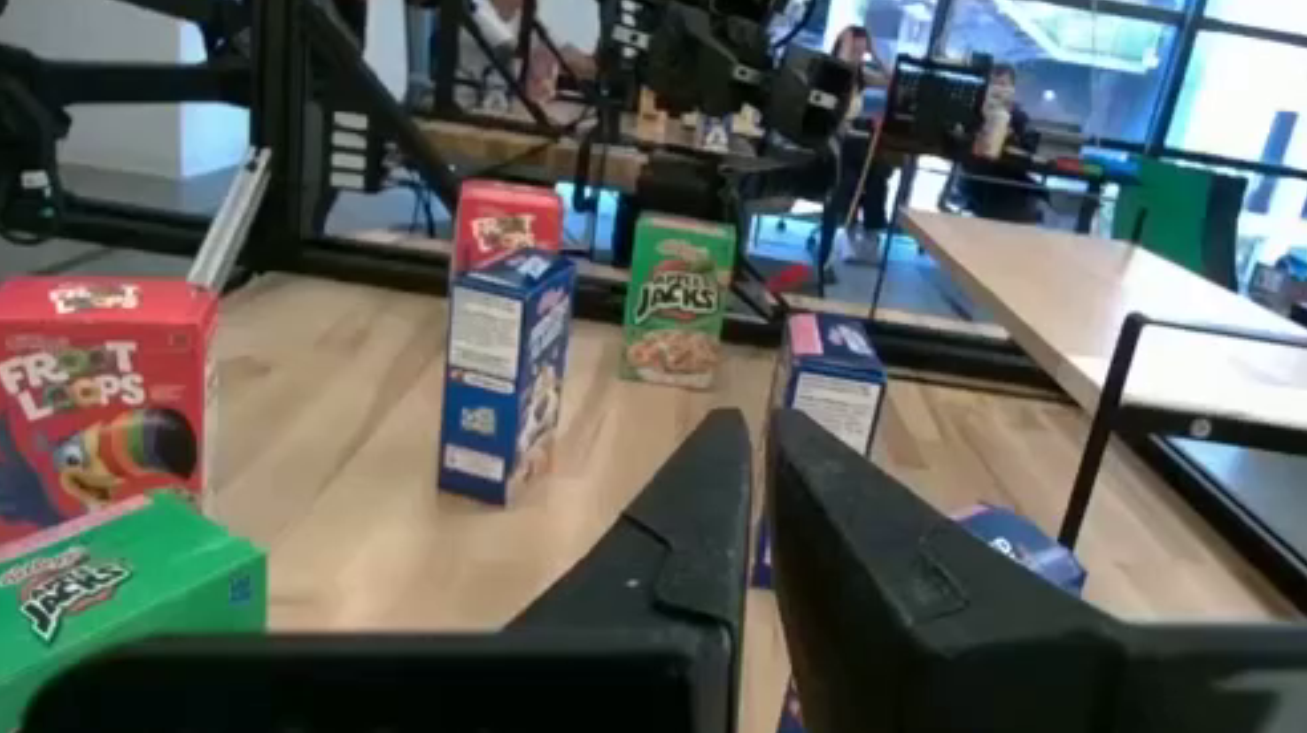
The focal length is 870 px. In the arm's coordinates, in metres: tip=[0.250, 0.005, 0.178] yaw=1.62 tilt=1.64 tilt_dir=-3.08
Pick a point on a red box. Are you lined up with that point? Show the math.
Red box: at (91, 378)
Spot straight below the gripper: below the image
Offset right in the image ~ -0.228 m
Offset up in the image ~ 0.209 m
Image right, in the arm's axes = (cos(yaw), sin(yaw)) = (cos(1.62), sin(1.62)) = (-0.049, 0.999)
Image up, in the arm's axes = (-sin(yaw), cos(yaw)) = (-0.999, -0.049)
Move = offset right * image right + offset up * image up = -0.228 * (-0.049, 0.999) + 0.209 * (-0.999, -0.049) = (-0.198, -0.238) m
New position = tip + move = (0.250, 0.005) + (-0.198, -0.238) = (0.052, -0.233) m
Distance to move = sqrt((-0.198)**2 + (-0.238)**2) = 0.310 m
Lined up (within 0.02 m)? 0.310 >= 0.02, so no
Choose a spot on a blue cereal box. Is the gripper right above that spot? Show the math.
Blue cereal box: at (511, 301)
Spot straight below the gripper: below the image
Offset right in the image ~ -0.087 m
Offset up in the image ~ 0.312 m
Image right, in the arm's axes = (cos(yaw), sin(yaw)) = (cos(1.62), sin(1.62)) = (-0.049, 0.999)
Image up, in the arm's axes = (-sin(yaw), cos(yaw)) = (-0.999, -0.049)
Move = offset right * image right + offset up * image up = -0.087 * (-0.049, 0.999) + 0.312 * (-0.999, -0.049) = (-0.307, -0.102) m
New position = tip + move = (0.250, 0.005) + (-0.307, -0.102) = (-0.057, -0.097) m
Distance to move = sqrt((-0.307)**2 + (-0.102)**2) = 0.324 m
Lined up (within 0.02 m)? 0.324 >= 0.02, so no
